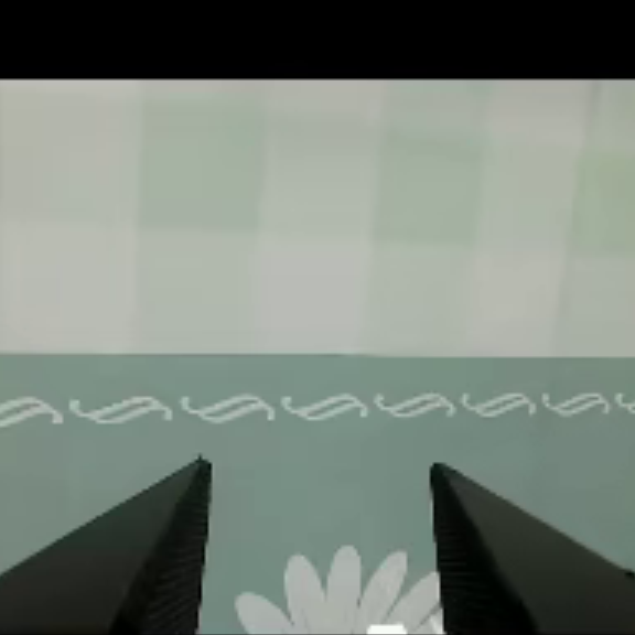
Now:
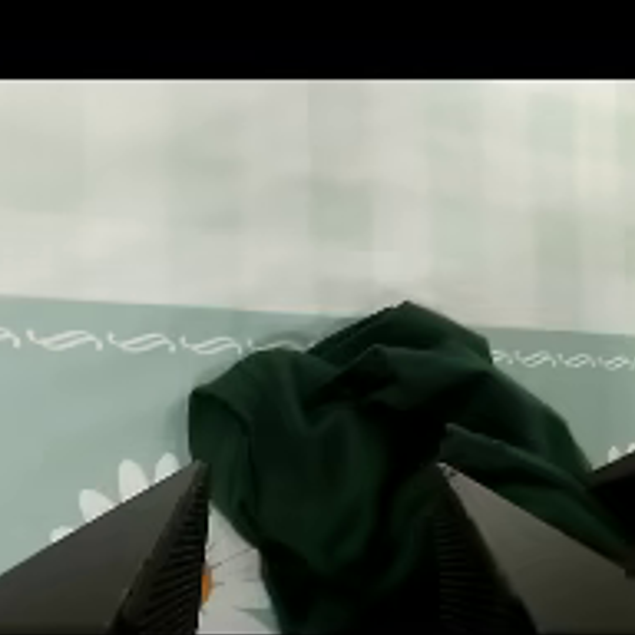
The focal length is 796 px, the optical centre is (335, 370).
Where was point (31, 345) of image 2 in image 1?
[184, 415]
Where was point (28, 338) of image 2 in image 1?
[180, 408]
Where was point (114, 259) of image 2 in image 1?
[300, 297]
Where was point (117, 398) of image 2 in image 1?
[292, 477]
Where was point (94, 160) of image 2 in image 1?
[282, 154]
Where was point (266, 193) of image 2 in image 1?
[512, 190]
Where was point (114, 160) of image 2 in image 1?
[309, 153]
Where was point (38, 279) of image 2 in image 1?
[200, 329]
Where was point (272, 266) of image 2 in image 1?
[508, 295]
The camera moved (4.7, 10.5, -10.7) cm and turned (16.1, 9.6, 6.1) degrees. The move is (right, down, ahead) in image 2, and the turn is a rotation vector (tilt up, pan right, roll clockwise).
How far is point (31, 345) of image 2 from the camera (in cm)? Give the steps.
In image 1: (184, 415)
Lens distortion: small
With the camera's turn undone = (184, 415) rotated by (-16.1, -9.6, -6.1) degrees = (44, 684)
Parallax in y = 684 − 345 = 339 px
Pixels from centre = 684 − 370 = 314 px
Depth = (focal length × move down − pixels from centre × move ahead) ÷ parallax = (796 × 10.5 − 314 × (-10.7)) ÷ 339 = (8358 − (-3359.8)) ÷ 339 = 11717.8 ÷ 339 = 34.6 cm
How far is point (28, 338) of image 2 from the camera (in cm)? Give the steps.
In image 1: (180, 408)
Lens distortion: small
With the camera's turn undone = (180, 408) rotated by (-16.1, -9.6, -6.1) degrees = (39, 676)
Parallax in y = 676 − 338 = 338 px
Pixels from centre = 676 − 370 = 306 px
Depth = (focal length × move down − pixels from centre × move ahead) ÷ parallax = (796 × 10.5 − 306 × (-10.7)) ÷ 338 = (8358 − (-3274.2)) ÷ 338 = 11632.2 ÷ 338 = 34.4 cm
